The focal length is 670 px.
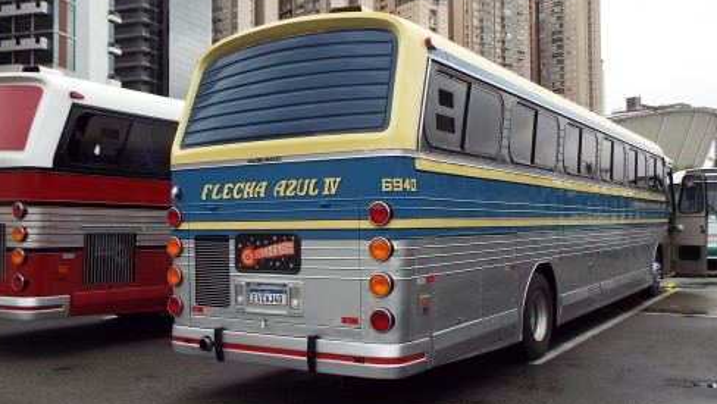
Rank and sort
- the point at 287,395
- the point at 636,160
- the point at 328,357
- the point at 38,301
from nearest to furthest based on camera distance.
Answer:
1. the point at 328,357
2. the point at 287,395
3. the point at 38,301
4. the point at 636,160

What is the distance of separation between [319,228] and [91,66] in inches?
3074

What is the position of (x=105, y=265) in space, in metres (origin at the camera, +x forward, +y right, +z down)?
(8.15, -3.04, 0.76)

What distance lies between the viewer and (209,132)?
236 inches

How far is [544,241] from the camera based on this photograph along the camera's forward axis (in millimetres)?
7090

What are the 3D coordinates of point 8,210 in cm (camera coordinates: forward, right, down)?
(752, -384, 10)

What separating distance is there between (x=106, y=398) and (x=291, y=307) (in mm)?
2011

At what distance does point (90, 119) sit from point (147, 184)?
3.54ft

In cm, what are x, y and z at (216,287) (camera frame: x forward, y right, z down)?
(566, -119, 72)

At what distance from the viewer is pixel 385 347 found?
4726 mm

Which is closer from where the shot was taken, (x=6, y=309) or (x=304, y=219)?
(x=304, y=219)

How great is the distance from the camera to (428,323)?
502 centimetres

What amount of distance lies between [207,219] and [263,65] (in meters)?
1.39

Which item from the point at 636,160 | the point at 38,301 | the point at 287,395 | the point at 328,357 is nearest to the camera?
the point at 328,357

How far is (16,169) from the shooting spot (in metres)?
7.50

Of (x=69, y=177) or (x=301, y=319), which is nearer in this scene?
(x=301, y=319)

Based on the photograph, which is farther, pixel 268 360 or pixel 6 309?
pixel 6 309

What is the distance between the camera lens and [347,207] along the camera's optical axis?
194 inches

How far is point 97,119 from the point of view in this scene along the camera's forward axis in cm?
826

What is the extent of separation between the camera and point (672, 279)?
1667 centimetres

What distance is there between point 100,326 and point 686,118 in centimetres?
2559

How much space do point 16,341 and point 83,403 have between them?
3.56m

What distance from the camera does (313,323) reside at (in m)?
5.09
